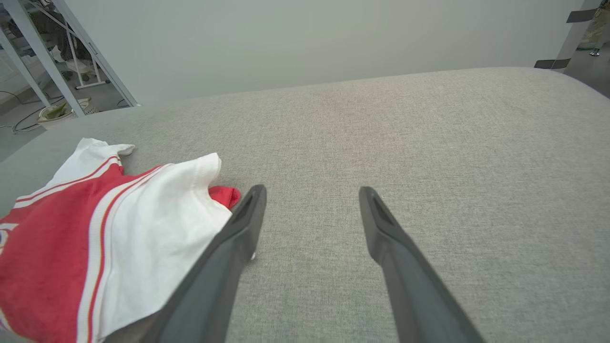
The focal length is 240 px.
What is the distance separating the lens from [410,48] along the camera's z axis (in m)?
0.515

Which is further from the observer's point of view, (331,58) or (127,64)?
(127,64)

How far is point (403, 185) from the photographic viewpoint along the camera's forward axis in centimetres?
21.3

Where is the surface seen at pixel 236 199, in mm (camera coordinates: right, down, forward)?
(-66, 28, 226)

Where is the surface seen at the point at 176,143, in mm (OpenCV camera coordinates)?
(-180, -38, 325)

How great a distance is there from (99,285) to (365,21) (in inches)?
23.29

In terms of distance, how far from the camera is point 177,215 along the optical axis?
0.176 meters

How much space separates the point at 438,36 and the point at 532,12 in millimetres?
168

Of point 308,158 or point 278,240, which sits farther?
point 308,158

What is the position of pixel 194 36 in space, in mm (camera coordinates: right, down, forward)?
(-284, -347, 592)

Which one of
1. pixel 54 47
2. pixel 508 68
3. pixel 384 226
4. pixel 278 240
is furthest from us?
pixel 54 47

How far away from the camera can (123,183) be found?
19.4 cm

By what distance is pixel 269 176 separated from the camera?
24.6 cm

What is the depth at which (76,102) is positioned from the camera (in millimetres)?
1036

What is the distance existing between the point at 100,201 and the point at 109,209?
0.050ft

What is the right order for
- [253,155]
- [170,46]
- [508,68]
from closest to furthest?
[253,155] < [508,68] < [170,46]

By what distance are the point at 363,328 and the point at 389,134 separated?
7.64 inches

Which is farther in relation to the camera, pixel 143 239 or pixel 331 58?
pixel 331 58

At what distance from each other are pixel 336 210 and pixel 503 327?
131 millimetres

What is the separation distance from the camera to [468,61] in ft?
1.670

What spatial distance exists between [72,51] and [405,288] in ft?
9.559

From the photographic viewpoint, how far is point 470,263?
0.527 ft

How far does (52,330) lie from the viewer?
0.144m
